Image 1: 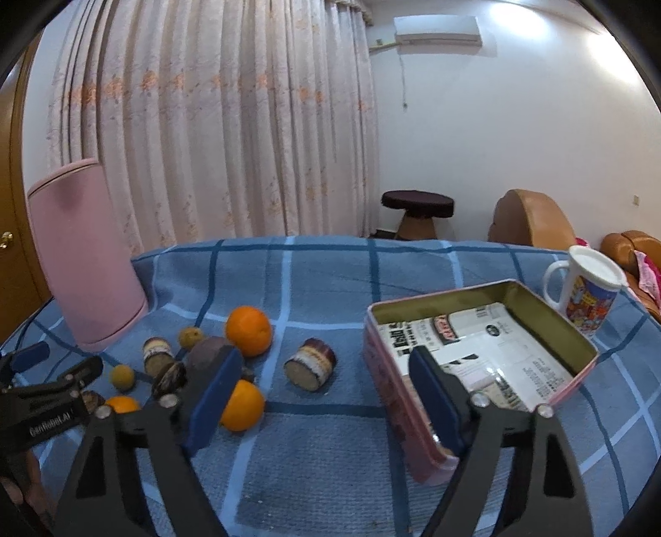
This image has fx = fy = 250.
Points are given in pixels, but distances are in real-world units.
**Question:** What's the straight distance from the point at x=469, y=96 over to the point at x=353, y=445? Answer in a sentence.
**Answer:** The segment joining the point at x=469, y=96 and the point at x=353, y=445 has a length of 2.591 metres.

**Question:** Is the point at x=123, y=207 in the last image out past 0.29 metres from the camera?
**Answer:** yep

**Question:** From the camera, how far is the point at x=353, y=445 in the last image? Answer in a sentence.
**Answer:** The distance between the lens and the point at x=353, y=445 in the last image is 0.147 metres.

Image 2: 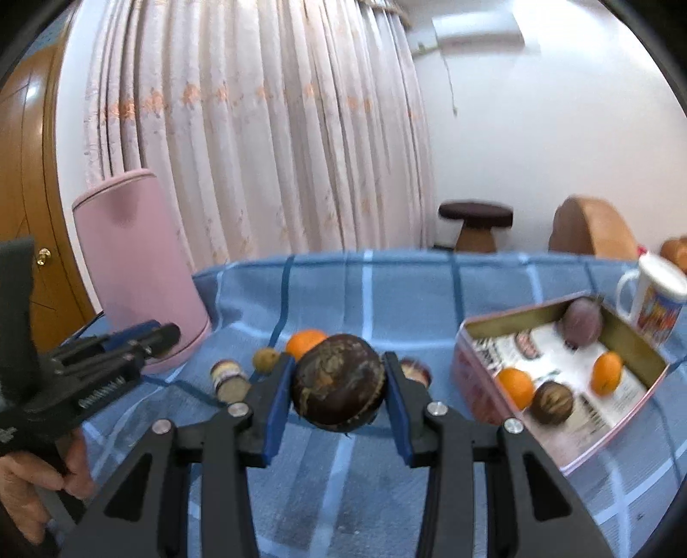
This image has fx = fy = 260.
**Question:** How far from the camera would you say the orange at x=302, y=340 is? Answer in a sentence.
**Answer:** From the viewpoint of this photo, the orange at x=302, y=340 is 0.232 metres away.

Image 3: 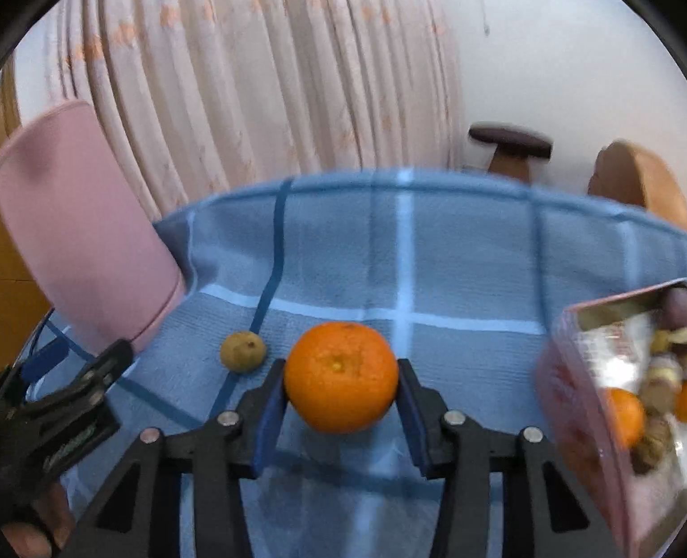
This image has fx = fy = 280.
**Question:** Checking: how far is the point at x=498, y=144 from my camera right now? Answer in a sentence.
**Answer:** From where the picture was taken, the point at x=498, y=144 is about 1.424 metres away.

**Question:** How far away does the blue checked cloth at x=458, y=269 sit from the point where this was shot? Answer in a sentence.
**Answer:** The distance between the lens and the blue checked cloth at x=458, y=269 is 0.178 metres.

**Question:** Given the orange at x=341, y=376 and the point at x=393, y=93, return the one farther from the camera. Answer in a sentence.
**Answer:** Looking at the orange at x=341, y=376 and the point at x=393, y=93, the one further back is the point at x=393, y=93.

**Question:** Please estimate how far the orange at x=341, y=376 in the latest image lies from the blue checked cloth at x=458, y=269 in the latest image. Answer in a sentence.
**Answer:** The orange at x=341, y=376 in the latest image and the blue checked cloth at x=458, y=269 in the latest image sit about 0.127 metres from each other.

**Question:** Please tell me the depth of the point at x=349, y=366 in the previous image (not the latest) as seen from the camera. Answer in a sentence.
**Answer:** The camera is separated from the point at x=349, y=366 in the previous image (not the latest) by 0.099 metres.

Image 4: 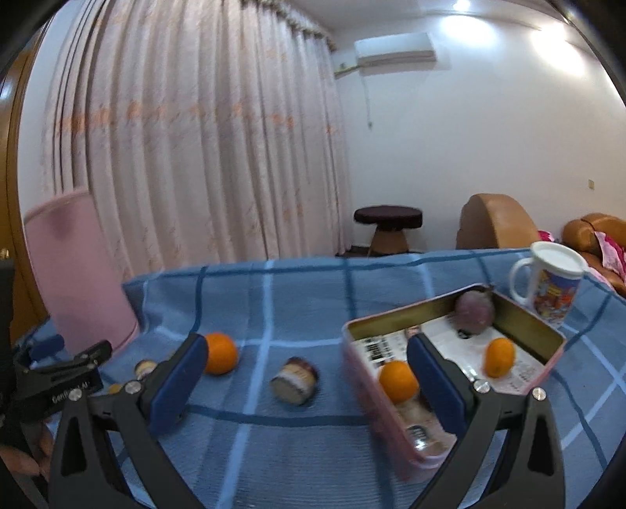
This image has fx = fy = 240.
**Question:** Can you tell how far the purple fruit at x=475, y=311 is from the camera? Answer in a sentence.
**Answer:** Along the camera's viewing axis, the purple fruit at x=475, y=311 is 0.212 metres out.

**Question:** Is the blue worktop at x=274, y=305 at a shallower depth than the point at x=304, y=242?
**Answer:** yep

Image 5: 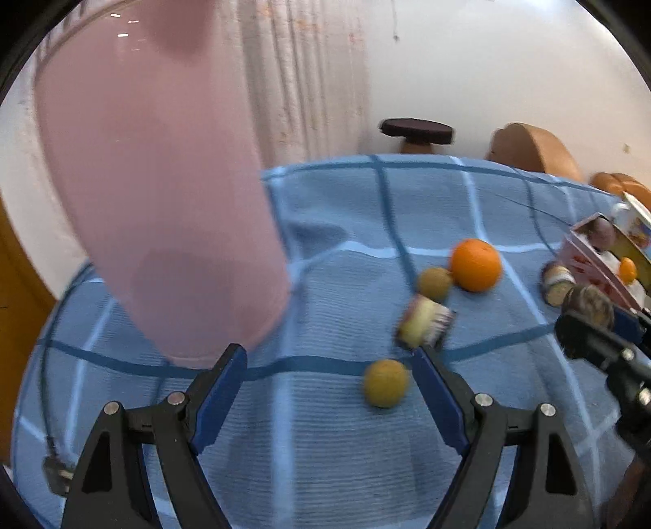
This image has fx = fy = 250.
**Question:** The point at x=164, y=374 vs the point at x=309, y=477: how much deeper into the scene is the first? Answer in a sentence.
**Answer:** With the point at x=309, y=477 set to zero depth, the point at x=164, y=374 sits at 0.053 metres.

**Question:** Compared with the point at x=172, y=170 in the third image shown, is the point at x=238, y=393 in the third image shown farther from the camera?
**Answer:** nope

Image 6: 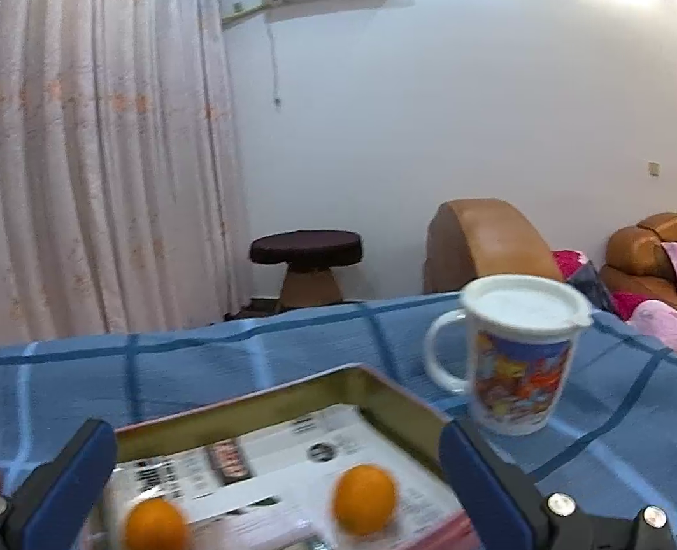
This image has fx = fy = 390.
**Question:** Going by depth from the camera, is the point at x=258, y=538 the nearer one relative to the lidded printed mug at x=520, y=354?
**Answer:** yep

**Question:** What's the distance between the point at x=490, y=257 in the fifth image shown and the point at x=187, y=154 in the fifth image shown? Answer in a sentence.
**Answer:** The straight-line distance between the point at x=490, y=257 in the fifth image shown and the point at x=187, y=154 in the fifth image shown is 0.208 metres.

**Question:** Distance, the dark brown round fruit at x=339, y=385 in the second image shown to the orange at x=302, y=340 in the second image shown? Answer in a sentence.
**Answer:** As the crow flies, the dark brown round fruit at x=339, y=385 in the second image shown to the orange at x=302, y=340 in the second image shown is 0.141 metres.

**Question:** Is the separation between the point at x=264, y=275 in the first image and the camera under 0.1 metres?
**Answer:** nope

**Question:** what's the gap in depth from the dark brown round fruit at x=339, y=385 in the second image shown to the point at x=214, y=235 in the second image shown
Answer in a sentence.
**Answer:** Measured from the camera, the point at x=214, y=235 in the second image shown sits behind the dark brown round fruit at x=339, y=385 in the second image shown by 0.854 metres.

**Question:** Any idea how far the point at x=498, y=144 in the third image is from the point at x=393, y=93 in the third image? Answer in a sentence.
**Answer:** distance from the point at x=498, y=144 in the third image to the point at x=393, y=93 in the third image is roughly 0.754 metres

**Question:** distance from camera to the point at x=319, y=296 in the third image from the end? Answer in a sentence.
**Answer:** The distance between the lens and the point at x=319, y=296 in the third image from the end is 0.299 metres.

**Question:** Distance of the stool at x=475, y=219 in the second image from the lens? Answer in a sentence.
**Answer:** The estimated depth of the stool at x=475, y=219 in the second image from the camera is 1.677 metres.

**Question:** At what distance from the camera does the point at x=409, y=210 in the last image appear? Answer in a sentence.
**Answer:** The distance between the lens and the point at x=409, y=210 in the last image is 2.422 metres.

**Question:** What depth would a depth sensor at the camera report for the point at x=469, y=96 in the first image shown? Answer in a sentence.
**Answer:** Relative to the camera, the point at x=469, y=96 in the first image shown sits at a depth of 1.516 metres.

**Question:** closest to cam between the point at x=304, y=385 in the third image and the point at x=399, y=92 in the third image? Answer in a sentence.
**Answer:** Looking at the point at x=304, y=385 in the third image and the point at x=399, y=92 in the third image, what sits nearer the lens is the point at x=304, y=385 in the third image.

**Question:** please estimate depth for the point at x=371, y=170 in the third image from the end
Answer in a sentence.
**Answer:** The estimated depth of the point at x=371, y=170 in the third image from the end from the camera is 2.321 metres.

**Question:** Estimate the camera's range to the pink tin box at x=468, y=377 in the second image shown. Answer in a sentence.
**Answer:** From the lens, the pink tin box at x=468, y=377 in the second image shown is about 0.178 metres away.

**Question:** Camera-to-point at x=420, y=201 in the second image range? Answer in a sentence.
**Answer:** By my estimate, the point at x=420, y=201 in the second image is 2.136 metres from the camera.

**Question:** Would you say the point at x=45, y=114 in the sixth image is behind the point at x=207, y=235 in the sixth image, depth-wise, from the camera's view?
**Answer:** nope

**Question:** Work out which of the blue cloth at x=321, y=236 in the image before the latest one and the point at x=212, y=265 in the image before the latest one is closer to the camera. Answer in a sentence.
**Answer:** Of the blue cloth at x=321, y=236 in the image before the latest one and the point at x=212, y=265 in the image before the latest one, the camera is closer to the point at x=212, y=265 in the image before the latest one.

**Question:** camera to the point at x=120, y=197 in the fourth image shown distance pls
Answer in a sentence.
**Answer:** Measured from the camera, the point at x=120, y=197 in the fourth image shown is 0.754 metres away.

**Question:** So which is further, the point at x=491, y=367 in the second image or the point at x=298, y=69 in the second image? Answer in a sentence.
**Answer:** Comparing how far the point at x=491, y=367 in the second image and the point at x=298, y=69 in the second image are from the camera, the farther is the point at x=298, y=69 in the second image.

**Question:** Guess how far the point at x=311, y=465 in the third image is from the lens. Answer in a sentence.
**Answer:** The point at x=311, y=465 in the third image appears at a camera distance of 0.109 metres.

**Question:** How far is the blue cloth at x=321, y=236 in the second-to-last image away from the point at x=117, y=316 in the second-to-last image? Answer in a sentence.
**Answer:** The blue cloth at x=321, y=236 in the second-to-last image and the point at x=117, y=316 in the second-to-last image sit about 0.222 metres from each other.

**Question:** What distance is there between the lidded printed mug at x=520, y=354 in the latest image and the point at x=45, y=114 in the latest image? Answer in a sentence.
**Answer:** The real-world distance between the lidded printed mug at x=520, y=354 in the latest image and the point at x=45, y=114 in the latest image is approximately 1.453 metres.

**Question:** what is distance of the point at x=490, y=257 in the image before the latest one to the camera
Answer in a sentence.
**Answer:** The camera sees the point at x=490, y=257 in the image before the latest one at a depth of 0.167 metres.

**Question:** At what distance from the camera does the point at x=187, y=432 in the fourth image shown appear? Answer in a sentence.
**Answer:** The range from the camera to the point at x=187, y=432 in the fourth image shown is 0.151 metres.

